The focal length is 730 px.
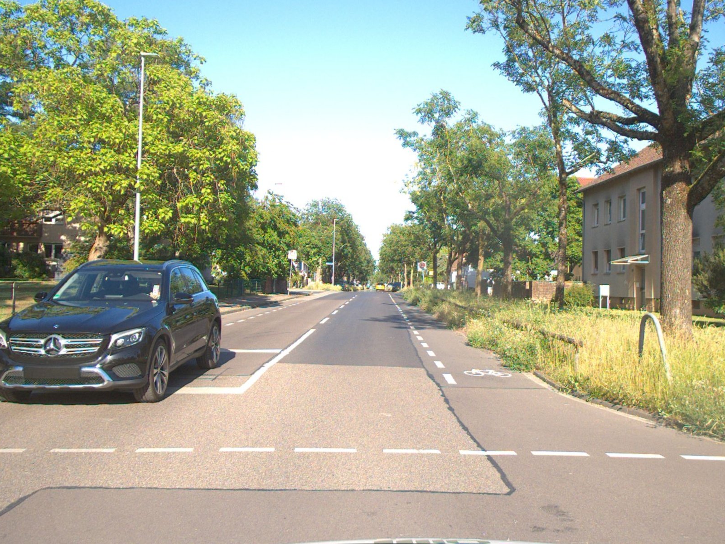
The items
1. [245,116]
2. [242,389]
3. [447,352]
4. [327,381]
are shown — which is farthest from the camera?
[245,116]

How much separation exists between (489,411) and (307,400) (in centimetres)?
211

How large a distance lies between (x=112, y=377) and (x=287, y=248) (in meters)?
48.4

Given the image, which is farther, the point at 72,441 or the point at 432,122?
the point at 432,122

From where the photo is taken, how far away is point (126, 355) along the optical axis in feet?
27.6

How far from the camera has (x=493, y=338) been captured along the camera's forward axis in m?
16.4

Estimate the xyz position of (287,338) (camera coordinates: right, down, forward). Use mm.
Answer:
(-1730, 1463, 16881)

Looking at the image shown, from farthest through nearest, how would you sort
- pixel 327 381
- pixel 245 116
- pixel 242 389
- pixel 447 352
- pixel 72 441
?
pixel 245 116 > pixel 447 352 > pixel 327 381 > pixel 242 389 > pixel 72 441

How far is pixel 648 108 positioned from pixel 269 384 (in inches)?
315

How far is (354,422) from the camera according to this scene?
7370mm

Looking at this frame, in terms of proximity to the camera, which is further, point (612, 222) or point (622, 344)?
point (612, 222)

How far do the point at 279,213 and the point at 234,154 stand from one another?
29.1 m

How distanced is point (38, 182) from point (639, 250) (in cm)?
2886

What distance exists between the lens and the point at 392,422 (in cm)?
742

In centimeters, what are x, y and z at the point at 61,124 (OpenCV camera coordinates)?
(-991, -464, 2454)

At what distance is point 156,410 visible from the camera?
7967 mm

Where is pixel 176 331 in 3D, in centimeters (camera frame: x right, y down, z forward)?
(-233, 72, 930)

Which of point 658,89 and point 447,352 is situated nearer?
point 658,89

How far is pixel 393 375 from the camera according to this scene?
1097 centimetres

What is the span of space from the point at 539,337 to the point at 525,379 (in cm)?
157

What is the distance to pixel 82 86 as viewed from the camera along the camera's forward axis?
81.6 ft

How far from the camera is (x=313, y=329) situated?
19.8 metres

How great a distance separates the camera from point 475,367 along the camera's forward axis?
1212 cm
